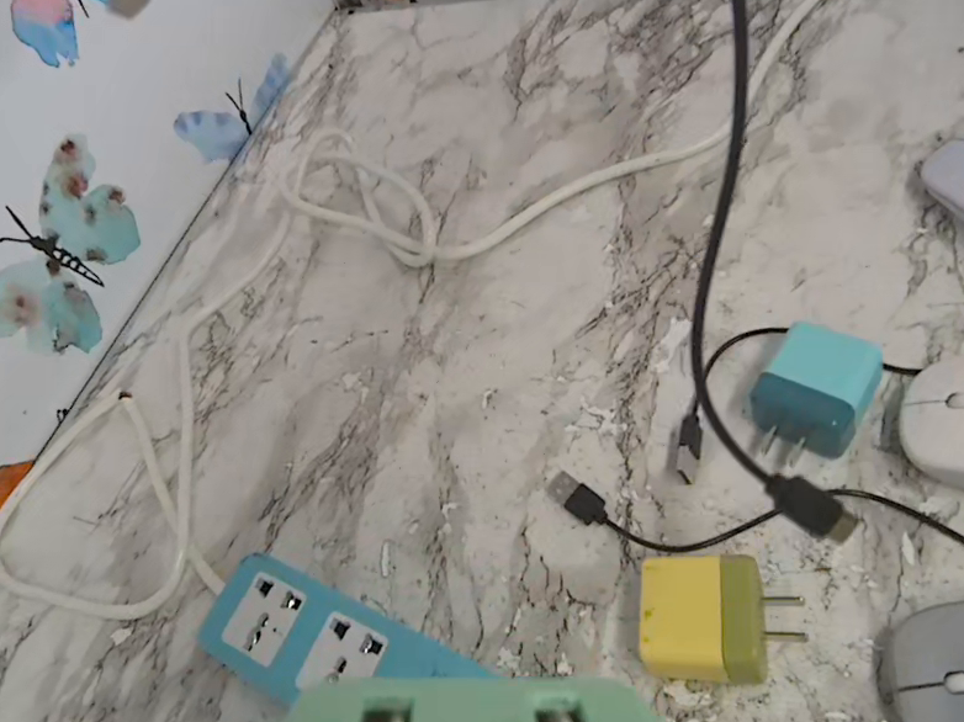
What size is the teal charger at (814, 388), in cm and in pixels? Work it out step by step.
True size ≈ 5.0 cm
Edge pixels: (789, 442), (841, 333)
Size in the image = sqrt((841 - 789)^2 + (442 - 333)^2) = 121 px
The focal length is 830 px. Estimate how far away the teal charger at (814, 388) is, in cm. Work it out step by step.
Depth = focal length * true size / size in the image = 830 * 5.0 / 121 = 34.3 cm
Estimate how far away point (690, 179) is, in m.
0.49
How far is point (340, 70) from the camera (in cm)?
70.3
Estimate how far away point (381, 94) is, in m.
0.66
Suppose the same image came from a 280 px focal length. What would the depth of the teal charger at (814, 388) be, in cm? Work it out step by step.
Depth = focal length * true size / size in the image = 280 * 5.0 / 121 = 11.6 cm
